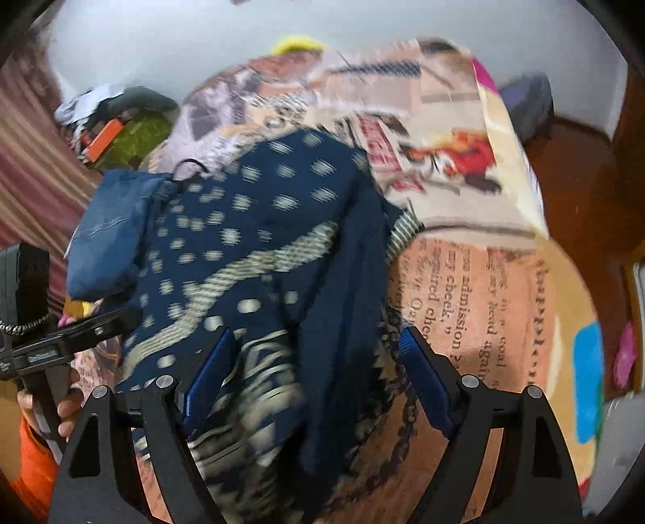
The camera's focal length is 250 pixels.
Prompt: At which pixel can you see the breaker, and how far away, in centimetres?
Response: not in view

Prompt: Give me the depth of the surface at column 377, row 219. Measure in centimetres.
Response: 15.2cm

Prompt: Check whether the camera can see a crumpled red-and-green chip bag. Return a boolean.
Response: false

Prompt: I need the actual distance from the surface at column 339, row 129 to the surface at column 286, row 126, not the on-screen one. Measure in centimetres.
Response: 13.2cm

